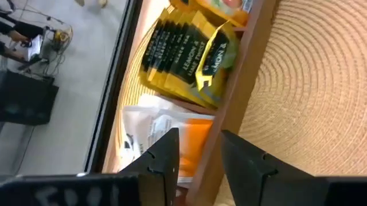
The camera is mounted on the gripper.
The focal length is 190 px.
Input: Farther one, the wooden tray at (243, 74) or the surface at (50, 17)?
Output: The surface at (50, 17)
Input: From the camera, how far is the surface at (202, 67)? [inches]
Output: About 5.9 inches
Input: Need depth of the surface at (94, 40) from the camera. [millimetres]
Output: About 1996 millimetres
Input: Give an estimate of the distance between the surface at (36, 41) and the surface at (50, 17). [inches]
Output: About 20.5 inches
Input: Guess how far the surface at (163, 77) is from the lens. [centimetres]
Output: About 15.5 centimetres
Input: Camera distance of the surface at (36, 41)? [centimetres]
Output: About 234.5 centimetres
